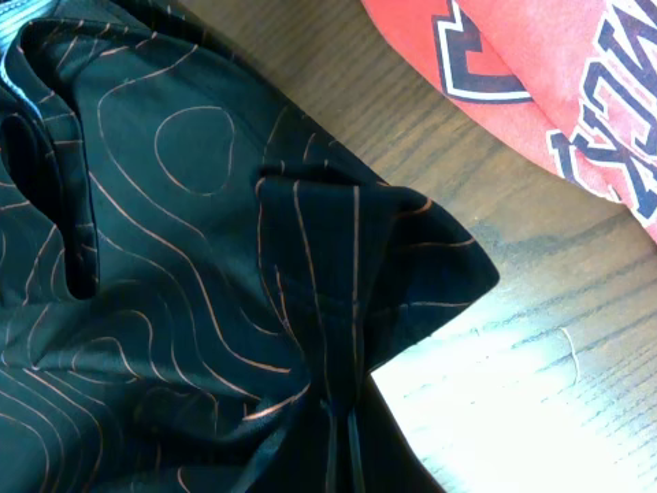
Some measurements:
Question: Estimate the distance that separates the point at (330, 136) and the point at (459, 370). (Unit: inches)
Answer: Taking depth into account, the point at (330, 136) and the point at (459, 370) are 5.1 inches apart.

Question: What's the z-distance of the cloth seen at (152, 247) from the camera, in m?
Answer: The estimated depth of the cloth seen at (152, 247) from the camera is 0.210 metres.

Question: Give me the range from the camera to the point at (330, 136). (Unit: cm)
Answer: In camera coordinates, the point at (330, 136) has a depth of 19.9 centimetres.

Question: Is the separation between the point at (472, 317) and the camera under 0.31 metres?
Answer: yes

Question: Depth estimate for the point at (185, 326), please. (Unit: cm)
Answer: From the lens, the point at (185, 326) is about 21.4 centimetres away.

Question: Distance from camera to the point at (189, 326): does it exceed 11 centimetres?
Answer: yes

